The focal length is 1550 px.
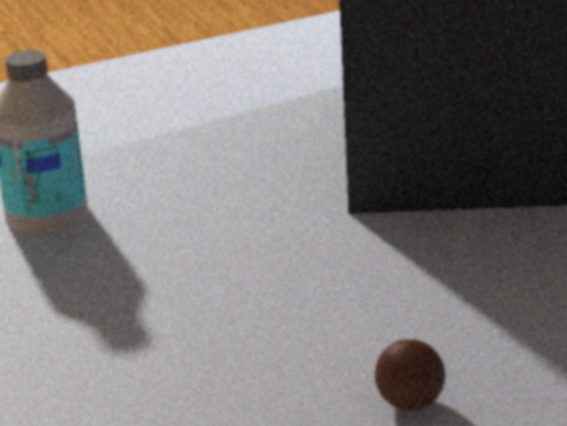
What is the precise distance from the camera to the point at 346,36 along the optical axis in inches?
43.36

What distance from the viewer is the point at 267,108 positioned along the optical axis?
134.9 cm

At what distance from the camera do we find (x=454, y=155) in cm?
114.4

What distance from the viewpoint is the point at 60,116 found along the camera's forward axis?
3.721 ft

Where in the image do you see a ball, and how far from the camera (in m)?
(410,374), 0.919 m

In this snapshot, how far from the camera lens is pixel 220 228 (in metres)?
1.161

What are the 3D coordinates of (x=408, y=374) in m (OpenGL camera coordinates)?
(0.074, -0.095, -0.919)

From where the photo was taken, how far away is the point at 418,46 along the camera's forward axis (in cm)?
110.4

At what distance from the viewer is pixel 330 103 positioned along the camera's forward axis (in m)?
1.350

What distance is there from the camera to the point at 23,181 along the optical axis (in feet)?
3.764

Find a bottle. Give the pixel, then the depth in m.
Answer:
[38,148], 1.134 m

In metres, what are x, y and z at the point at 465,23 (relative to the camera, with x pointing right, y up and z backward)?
(0.129, 0.134, -1.095)
